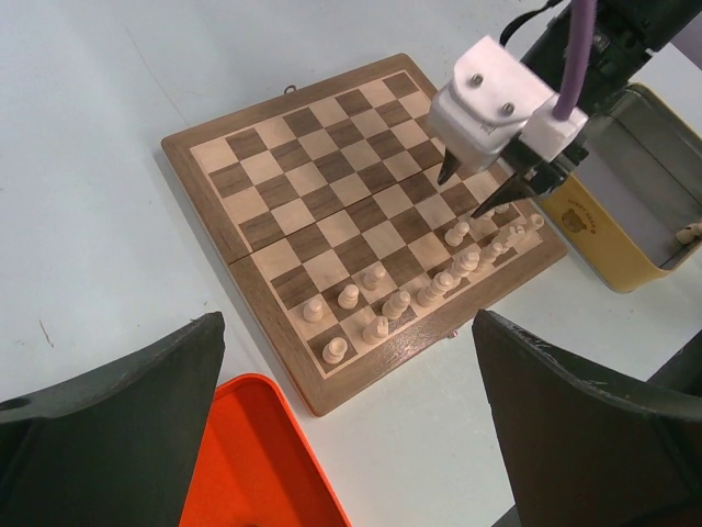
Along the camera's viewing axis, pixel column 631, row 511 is 69 mm out.
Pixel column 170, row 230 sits 384 mm from the camera.
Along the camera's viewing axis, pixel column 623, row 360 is 408 mm out.
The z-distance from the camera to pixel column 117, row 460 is 83 mm.
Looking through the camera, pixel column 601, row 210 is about 403 mm away.
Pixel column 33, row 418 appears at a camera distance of 65 mm.
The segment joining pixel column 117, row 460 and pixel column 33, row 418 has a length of 23 mm.
